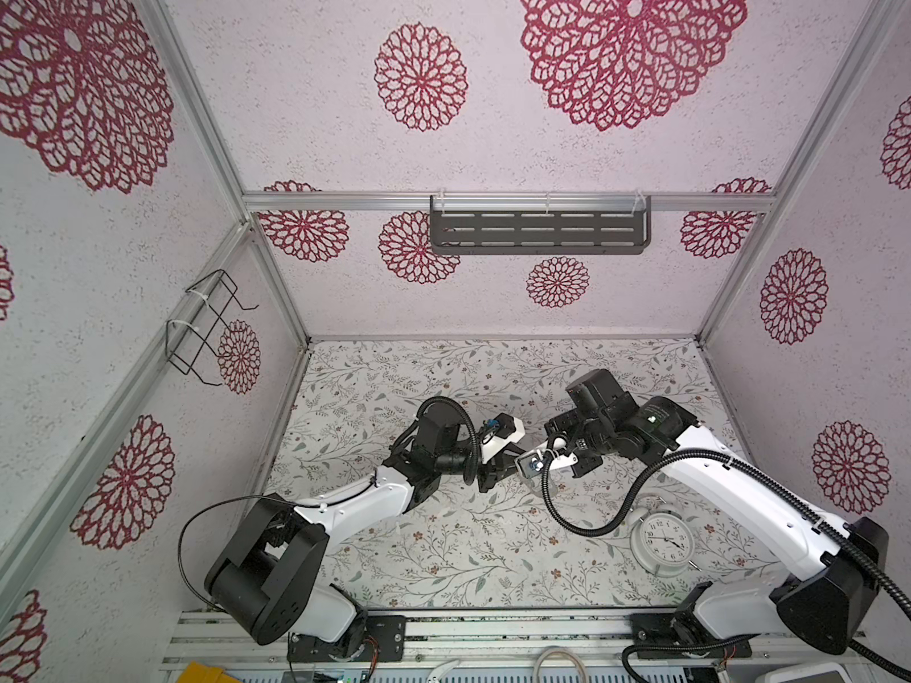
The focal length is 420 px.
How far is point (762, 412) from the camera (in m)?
1.03
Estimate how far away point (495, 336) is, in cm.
126.6
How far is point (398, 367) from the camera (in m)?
1.18
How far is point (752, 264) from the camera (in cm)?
105.7
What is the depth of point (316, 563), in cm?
45.6
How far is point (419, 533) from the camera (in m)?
0.88
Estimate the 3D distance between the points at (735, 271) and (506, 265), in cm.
59.0
